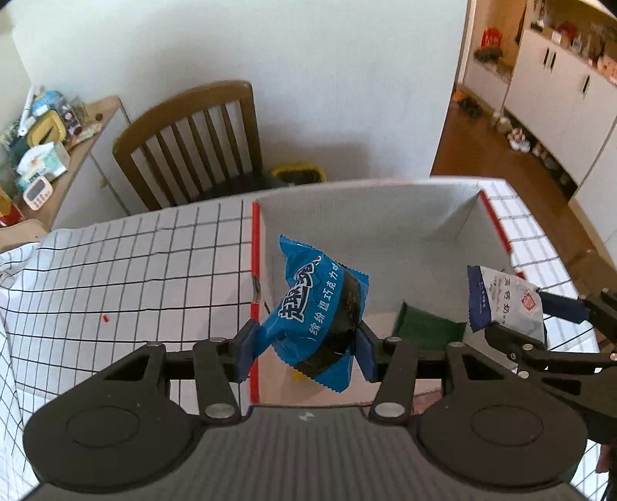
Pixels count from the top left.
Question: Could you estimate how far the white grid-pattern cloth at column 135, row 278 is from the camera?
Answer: 387 mm

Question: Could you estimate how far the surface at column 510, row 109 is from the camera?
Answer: 1699 mm

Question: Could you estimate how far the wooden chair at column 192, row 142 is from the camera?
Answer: 822 mm

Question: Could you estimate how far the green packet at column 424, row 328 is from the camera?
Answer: 310 mm

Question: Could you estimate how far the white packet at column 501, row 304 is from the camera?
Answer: 172 mm

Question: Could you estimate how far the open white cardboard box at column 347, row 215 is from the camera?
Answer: 337 mm

